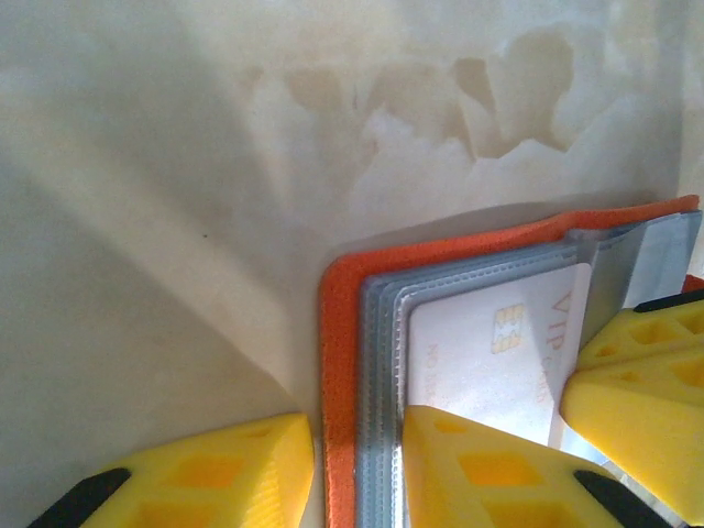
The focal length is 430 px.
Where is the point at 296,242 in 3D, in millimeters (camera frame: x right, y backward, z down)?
(-8, -75, -4)

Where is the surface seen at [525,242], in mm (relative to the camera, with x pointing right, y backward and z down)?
(43, -103, -6)

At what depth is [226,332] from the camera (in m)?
0.07

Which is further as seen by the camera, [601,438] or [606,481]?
[601,438]

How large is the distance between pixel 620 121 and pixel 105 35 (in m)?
0.12

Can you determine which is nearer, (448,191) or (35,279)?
(35,279)

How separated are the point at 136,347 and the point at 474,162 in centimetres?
7.4

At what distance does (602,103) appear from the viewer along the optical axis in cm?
11.1

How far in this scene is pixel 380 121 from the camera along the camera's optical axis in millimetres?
77

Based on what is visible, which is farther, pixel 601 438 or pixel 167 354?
pixel 601 438

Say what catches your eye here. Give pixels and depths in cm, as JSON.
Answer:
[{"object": "white card", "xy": [485, 352], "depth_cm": 9.6}, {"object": "stacked grey sleeves", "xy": [380, 364], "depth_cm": 8.5}]

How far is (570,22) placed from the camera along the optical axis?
0.10 metres

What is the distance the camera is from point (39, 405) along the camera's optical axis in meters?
0.06

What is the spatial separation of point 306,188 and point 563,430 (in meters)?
0.10

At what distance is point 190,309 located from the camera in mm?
68

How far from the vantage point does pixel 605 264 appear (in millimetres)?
118

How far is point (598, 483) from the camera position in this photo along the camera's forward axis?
0.199ft

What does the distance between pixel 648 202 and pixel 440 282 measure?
10.2 centimetres
